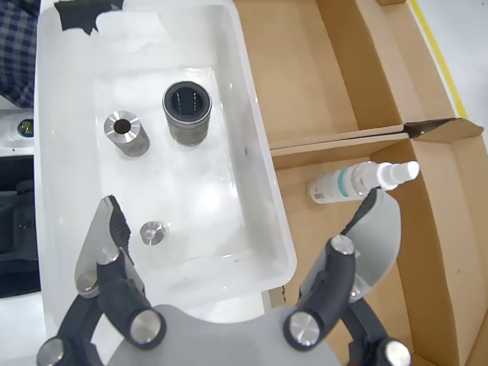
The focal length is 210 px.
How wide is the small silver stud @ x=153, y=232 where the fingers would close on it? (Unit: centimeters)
2.6 cm.
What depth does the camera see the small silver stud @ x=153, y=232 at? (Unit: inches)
8.6 in.
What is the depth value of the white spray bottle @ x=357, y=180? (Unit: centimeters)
20.8 cm.
